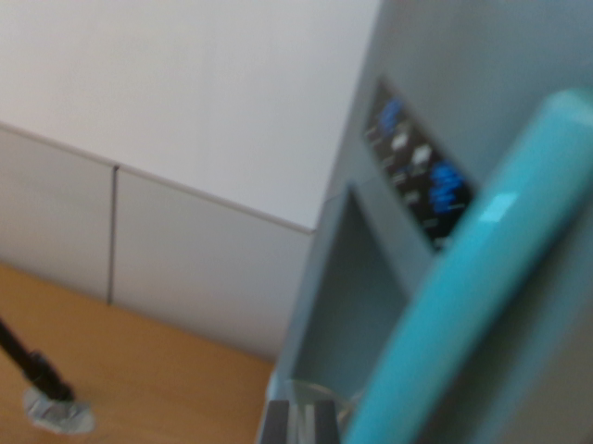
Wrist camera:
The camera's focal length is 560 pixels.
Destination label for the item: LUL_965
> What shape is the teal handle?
It is a long, smooth, rounded bar.
> Between the teal handle @ (472,277) and the dark control panel @ (418,170), which is at greater depth?
the dark control panel
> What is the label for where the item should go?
LUL_965
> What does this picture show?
It shows a close, tilted view of a grey appliance with a teal handle, a dark panel with blue lights and a recess, beside a white wall and a wooden surface.
